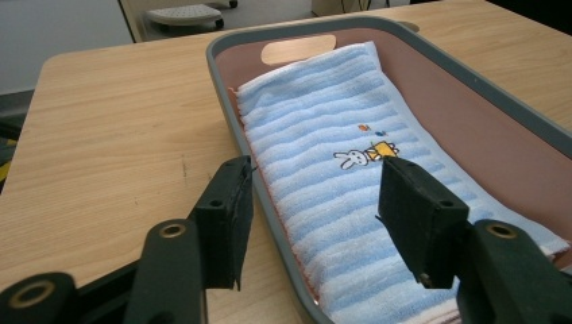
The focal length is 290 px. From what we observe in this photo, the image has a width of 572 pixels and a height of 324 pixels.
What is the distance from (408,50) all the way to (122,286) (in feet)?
0.970

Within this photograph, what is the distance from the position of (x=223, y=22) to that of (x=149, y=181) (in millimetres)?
1789

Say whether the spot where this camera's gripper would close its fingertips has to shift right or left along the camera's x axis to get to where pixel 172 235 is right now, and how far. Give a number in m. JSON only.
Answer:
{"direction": "left", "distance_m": 0.036}

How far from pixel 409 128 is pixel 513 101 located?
87mm

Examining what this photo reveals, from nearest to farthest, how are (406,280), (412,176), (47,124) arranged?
(412,176) → (406,280) → (47,124)

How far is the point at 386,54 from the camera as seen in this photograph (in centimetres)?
30.4

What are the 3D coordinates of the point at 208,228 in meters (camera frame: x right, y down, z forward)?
(-0.019, 0.016, 0.071)

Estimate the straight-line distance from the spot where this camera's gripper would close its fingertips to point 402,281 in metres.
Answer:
0.111

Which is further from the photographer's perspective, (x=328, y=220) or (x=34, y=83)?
(x=34, y=83)

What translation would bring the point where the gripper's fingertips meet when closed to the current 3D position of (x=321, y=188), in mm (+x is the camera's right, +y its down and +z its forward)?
(18, 14, 116)

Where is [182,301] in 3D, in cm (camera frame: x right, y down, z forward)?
(-1.7, 2.3, 4.8)

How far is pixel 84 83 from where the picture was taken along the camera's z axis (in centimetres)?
36.3

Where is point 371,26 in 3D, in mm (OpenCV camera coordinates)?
(89, -139, 299)

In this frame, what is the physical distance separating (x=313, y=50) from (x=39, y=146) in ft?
0.971

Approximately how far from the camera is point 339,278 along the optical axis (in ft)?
0.593

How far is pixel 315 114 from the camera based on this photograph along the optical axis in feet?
0.943

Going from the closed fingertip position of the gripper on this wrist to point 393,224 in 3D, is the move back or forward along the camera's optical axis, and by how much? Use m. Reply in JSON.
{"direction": "back", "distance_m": 0.021}

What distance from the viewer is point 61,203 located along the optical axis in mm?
242

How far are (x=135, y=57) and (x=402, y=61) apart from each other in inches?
13.85

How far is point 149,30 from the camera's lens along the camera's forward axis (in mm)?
1727

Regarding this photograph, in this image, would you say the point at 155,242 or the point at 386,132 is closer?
the point at 155,242

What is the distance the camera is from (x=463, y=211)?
0.224 feet

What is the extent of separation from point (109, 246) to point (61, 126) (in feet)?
0.567

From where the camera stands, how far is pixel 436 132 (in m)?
0.267

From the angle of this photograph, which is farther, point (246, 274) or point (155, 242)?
point (246, 274)

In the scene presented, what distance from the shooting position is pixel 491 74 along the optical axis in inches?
15.52

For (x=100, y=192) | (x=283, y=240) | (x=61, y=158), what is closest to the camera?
(x=283, y=240)
